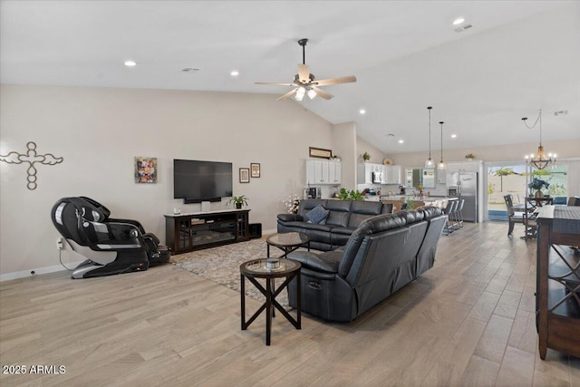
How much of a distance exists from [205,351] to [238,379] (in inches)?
18.7

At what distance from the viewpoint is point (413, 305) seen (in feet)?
10.0

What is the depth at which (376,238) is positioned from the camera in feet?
8.05

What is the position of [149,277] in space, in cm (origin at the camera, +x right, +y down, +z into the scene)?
(-205, 123, 413)

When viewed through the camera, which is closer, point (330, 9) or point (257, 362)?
point (257, 362)

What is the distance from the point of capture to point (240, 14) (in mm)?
3070

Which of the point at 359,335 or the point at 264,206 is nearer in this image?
the point at 359,335

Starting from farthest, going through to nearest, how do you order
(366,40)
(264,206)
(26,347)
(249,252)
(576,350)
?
(264,206) > (249,252) > (366,40) > (26,347) > (576,350)

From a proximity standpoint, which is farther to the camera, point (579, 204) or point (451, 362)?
point (579, 204)

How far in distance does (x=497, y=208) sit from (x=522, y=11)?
819cm

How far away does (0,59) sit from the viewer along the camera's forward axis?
3.37m

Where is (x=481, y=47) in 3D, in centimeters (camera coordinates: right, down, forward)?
(330, -252, 488)

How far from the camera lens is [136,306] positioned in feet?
10.3

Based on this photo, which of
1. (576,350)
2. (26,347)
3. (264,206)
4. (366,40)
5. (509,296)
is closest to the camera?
(576,350)

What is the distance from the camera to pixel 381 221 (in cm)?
260

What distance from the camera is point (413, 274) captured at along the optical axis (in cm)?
358

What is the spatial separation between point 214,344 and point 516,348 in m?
2.42

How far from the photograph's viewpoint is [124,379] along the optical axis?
6.43 ft

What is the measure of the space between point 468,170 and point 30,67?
10981 millimetres

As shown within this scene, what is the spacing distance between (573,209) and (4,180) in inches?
271

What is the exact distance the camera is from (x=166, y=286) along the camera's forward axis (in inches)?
147

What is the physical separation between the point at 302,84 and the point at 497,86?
4.71 metres

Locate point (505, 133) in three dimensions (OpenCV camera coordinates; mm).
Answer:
(6341, -1762, 8344)
